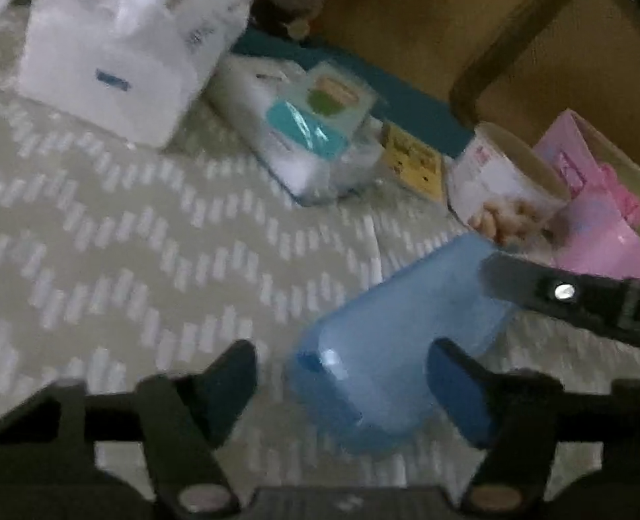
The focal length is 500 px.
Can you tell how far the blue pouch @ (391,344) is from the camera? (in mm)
149 millimeters.
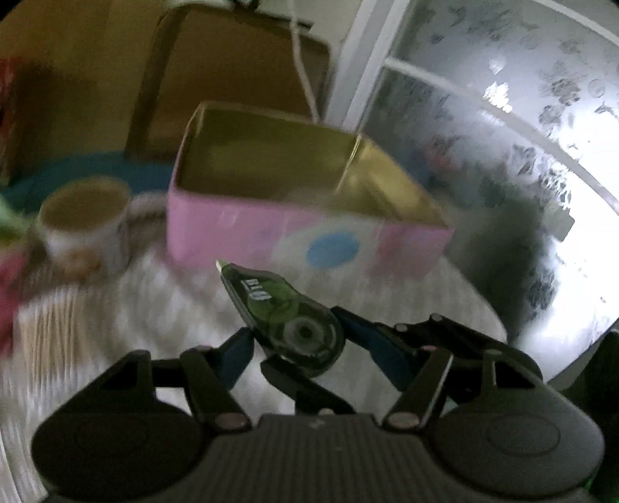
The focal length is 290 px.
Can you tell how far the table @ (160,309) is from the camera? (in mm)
183 millimeters.
